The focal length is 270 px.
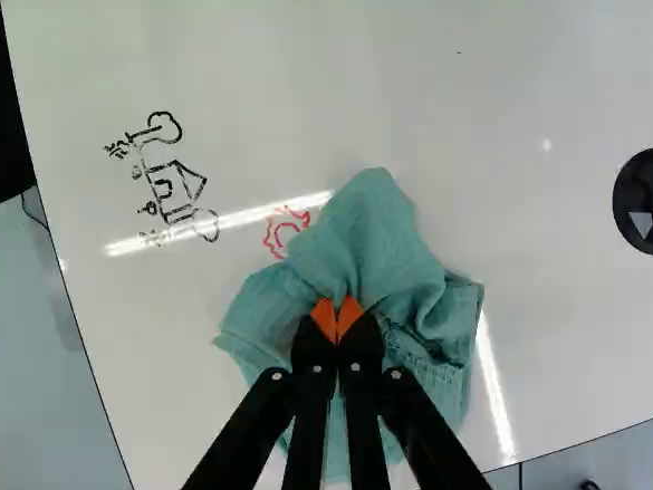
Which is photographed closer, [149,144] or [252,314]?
[252,314]

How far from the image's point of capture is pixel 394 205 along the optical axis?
8.14 inches

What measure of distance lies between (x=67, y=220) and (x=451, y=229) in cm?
31.3

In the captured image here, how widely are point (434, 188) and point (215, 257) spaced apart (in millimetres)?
186

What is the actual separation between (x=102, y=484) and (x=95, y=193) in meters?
1.49

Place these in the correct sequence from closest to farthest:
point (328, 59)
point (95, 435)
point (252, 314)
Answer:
point (252, 314)
point (328, 59)
point (95, 435)

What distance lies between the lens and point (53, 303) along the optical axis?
1.04 meters

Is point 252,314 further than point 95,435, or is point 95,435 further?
point 95,435

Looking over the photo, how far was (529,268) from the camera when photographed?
21.1 cm

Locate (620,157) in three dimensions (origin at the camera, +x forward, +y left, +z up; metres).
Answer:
(0.209, -0.244, 0.073)

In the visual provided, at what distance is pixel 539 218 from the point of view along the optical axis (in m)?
0.21

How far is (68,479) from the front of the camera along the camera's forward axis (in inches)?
40.77

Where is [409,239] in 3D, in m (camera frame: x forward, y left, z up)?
(0.198, -0.062, 0.004)

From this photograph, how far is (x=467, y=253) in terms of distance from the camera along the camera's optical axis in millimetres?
213

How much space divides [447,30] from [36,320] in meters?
1.56

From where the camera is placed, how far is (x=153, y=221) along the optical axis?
0.22 metres

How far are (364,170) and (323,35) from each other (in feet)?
0.36

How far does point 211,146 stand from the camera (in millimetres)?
221

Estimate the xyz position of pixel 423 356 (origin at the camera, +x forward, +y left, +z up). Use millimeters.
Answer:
(192, -73, -84)

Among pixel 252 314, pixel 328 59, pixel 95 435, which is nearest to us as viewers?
pixel 252 314

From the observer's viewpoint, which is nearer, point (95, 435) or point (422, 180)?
point (422, 180)

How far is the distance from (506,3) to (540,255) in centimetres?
20.6

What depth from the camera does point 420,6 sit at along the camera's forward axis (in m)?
0.22
